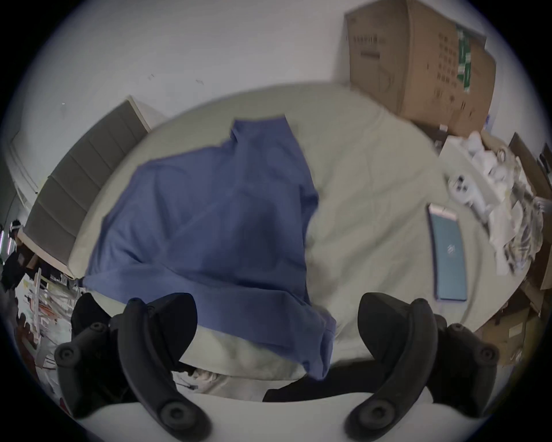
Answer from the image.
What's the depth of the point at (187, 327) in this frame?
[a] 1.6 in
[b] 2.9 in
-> b
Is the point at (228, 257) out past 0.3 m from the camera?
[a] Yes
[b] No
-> b
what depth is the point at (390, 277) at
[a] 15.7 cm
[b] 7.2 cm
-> a
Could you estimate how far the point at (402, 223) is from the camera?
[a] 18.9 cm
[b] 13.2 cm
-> a
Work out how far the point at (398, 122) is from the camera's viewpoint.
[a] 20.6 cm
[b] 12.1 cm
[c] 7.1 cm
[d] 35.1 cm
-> d
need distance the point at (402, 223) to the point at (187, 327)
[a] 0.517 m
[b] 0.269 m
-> b
